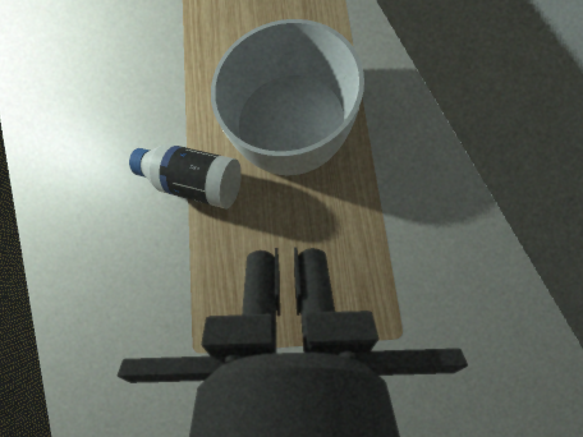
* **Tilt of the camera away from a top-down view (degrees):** 14
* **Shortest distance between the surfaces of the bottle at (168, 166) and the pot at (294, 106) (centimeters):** 0.7
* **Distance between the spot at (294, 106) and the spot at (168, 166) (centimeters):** 15.9
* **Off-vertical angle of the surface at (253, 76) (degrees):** 10
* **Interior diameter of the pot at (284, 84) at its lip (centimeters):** 13.5
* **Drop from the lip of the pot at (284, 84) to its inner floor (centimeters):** 5.9
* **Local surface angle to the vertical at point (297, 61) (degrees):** 10
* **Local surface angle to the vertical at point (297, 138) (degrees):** 90
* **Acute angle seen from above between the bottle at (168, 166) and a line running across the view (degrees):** 16
